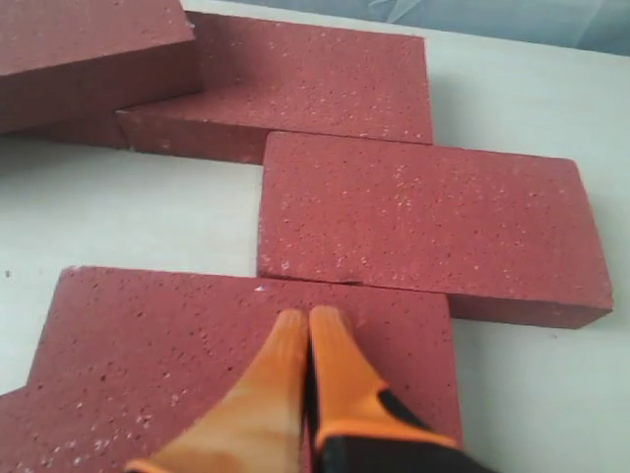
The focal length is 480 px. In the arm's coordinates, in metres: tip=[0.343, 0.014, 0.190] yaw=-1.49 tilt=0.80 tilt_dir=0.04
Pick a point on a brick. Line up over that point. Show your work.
Brick: pixel (198, 374)
Spot straight below the gripper: (291, 400)
Error right in the picture ≈ -0.053 m
Error up in the picture ≈ 0.013 m
Picture right, in the arm's axes = (cos(yaw), sin(yaw)) = (cos(-1.49), sin(-1.49)) = (0.081, -0.997)
Picture up, in the arm's axes = (-sin(yaw), cos(yaw)) = (0.997, 0.081)
Move = error right × picture right + error up × picture up = -0.053 × (0.081, -0.997) + 0.013 × (0.997, 0.081) = (0.009, 0.054) m
Target = tip + move = (0.343, 0.014) + (0.009, 0.054) = (0.352, 0.068) m
Distance to move = √(0.009² + 0.054²) = 0.055 m
Already lined up (within 0.02 m)? 0.055 ≥ 0.02, so no
